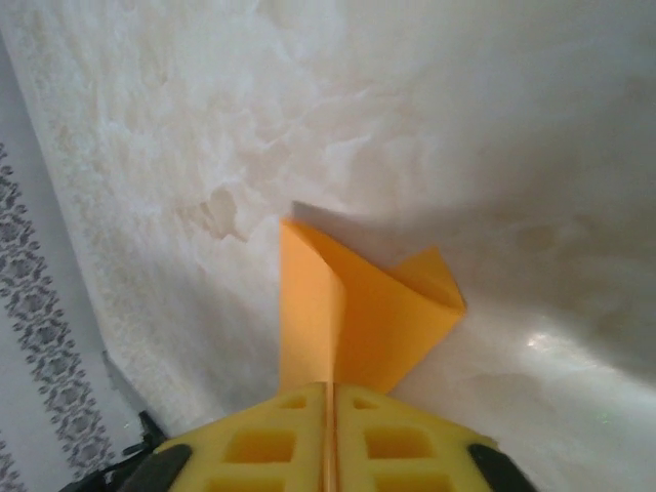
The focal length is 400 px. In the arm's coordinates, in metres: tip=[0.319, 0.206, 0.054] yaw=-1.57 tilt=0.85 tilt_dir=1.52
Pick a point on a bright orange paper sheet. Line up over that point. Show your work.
Bright orange paper sheet: at (359, 323)
Going straight down, the gripper lands at: (431, 335)
Error right in the picture ≈ -0.018 m
Error up in the picture ≈ 0.001 m
Picture right, in the arm's axes = (cos(yaw), sin(yaw)) = (cos(-1.57), sin(-1.57)) = (0.001, -1.000)
Picture up, in the arm's axes = (-sin(yaw), cos(yaw)) = (1.000, 0.001)
Move = error right · picture right + error up · picture up = -0.018 · (0.001, -1.000) + 0.001 · (1.000, 0.001) = (0.001, 0.018) m
Target = tip + move = (0.319, 0.206) + (0.001, 0.018) = (0.320, 0.224) m
Distance to move = √(0.001² + 0.018²) = 0.018 m
Lined up already (within 0.02 m)? 0.018 < 0.02, so yes
